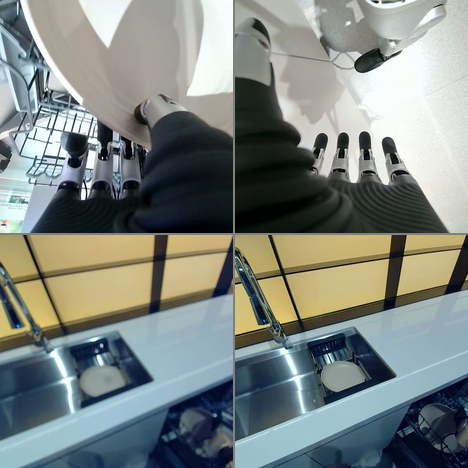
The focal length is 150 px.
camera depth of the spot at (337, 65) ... 62.0 cm
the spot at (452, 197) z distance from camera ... 75.4 cm
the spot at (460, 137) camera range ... 70.0 cm
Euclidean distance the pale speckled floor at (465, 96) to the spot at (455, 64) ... 14.2 cm
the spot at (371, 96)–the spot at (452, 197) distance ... 59.7 cm
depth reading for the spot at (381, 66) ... 62.7 cm
